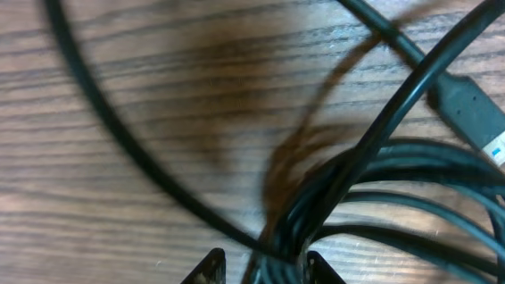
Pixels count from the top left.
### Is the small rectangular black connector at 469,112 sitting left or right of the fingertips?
right

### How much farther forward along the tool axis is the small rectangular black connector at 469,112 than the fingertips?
1.2in

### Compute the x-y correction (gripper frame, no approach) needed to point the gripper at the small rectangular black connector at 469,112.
2.9in to the right, then 1.7in up

